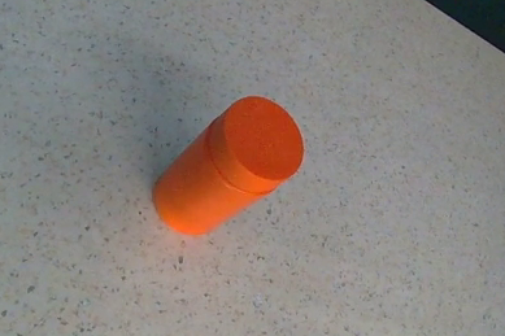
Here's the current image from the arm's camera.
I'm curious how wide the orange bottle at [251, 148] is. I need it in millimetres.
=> 47 millimeters
